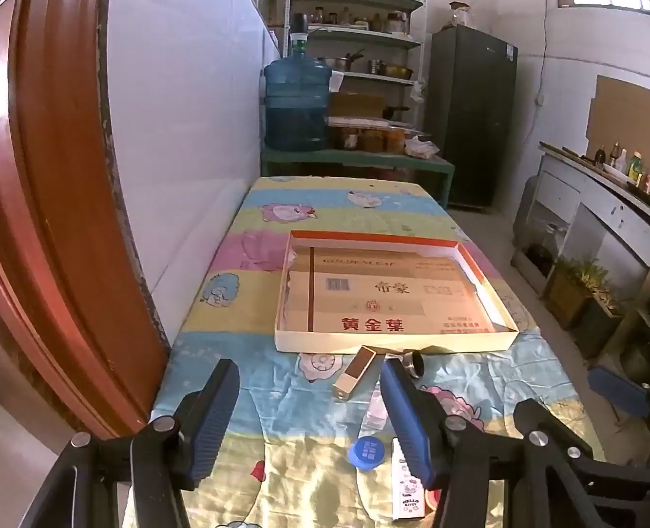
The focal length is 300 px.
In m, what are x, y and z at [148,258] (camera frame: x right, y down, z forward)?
(-0.172, -0.008, 0.258)

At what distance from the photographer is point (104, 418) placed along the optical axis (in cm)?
21.2

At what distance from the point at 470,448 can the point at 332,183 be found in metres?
0.798

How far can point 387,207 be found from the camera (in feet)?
2.266

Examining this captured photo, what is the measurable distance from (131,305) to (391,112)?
2320 millimetres

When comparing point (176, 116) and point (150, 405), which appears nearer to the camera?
point (150, 405)

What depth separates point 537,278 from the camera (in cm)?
132.6

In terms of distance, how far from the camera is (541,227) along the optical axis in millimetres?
1354

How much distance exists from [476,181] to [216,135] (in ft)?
7.306

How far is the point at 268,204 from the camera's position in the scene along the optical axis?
0.661 metres

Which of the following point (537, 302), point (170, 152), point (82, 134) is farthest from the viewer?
point (537, 302)

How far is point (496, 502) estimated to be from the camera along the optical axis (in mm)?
167

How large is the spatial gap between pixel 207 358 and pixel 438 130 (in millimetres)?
2221

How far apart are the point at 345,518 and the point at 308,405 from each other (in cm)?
11.4

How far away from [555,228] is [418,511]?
65.84 inches

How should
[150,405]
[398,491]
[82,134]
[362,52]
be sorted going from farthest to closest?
1. [362,52]
2. [150,405]
3. [398,491]
4. [82,134]

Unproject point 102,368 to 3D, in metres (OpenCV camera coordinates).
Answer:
(-0.181, 0.082, 0.182)

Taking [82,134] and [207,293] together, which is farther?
[207,293]

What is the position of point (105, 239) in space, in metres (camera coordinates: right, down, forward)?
(-0.169, -0.023, 0.186)

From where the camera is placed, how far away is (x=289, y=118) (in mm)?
1077

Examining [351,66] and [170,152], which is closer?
[170,152]

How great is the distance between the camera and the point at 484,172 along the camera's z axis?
2.097m

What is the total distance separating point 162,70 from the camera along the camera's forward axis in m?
0.231
